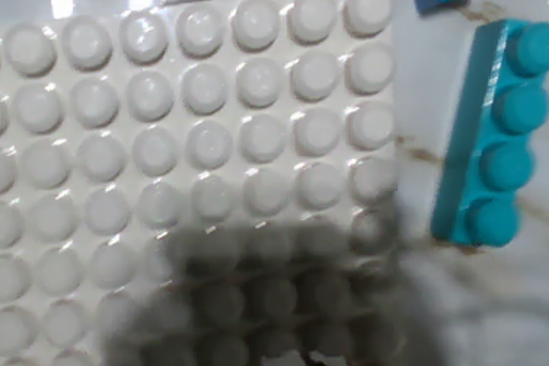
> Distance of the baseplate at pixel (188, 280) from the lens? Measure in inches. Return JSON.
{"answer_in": 15.6}
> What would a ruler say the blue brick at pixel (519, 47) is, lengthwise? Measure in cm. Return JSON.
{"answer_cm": 12.8}
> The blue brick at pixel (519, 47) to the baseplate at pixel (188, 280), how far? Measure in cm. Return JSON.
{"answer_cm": 22.5}
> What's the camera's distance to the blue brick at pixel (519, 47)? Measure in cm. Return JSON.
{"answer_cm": 36.0}
